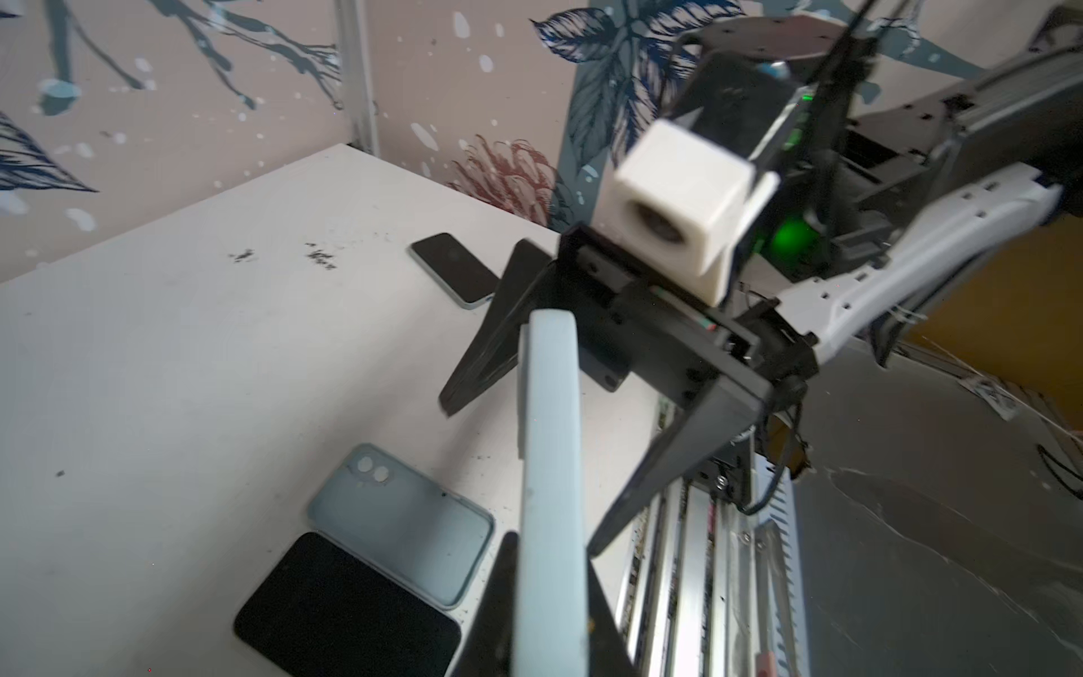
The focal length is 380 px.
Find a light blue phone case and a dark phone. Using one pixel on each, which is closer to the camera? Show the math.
Light blue phone case: at (396, 520), depth ≈ 32.8 cm
Dark phone: at (329, 619), depth ≈ 27.4 cm
Depths: 27.4 < 32.8
Answer: dark phone
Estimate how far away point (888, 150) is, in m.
0.233
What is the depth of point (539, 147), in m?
0.674
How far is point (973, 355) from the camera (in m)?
0.640
